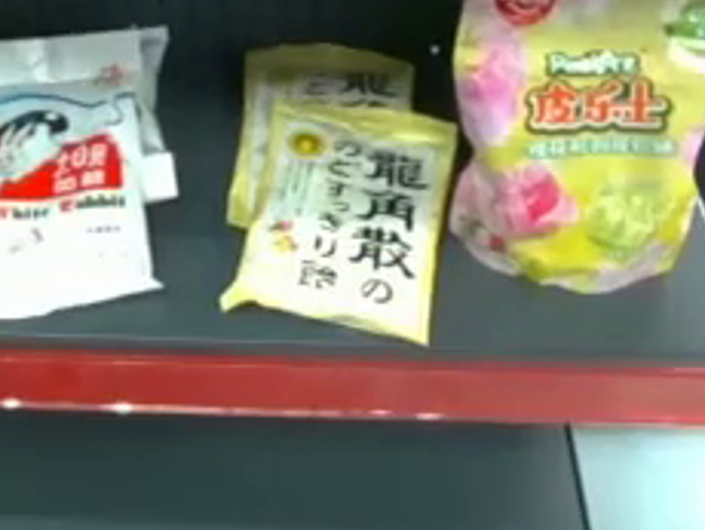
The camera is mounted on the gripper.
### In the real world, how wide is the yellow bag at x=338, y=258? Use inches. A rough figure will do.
The yellow bag at x=338, y=258: about 5 in.

